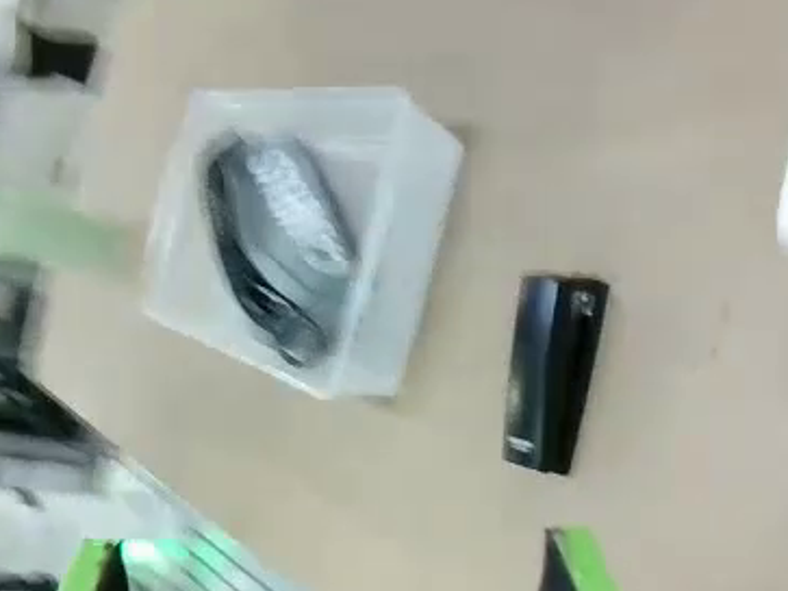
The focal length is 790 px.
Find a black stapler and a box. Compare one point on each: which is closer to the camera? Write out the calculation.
Black stapler: pixel (561, 311), depth ≈ 42.7 cm
Box: pixel (348, 122), depth ≈ 58.9 cm
Compare the depths: 42.7 < 58.9
Answer: black stapler
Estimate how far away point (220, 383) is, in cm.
75.5
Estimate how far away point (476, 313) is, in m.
0.528
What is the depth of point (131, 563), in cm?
100.4
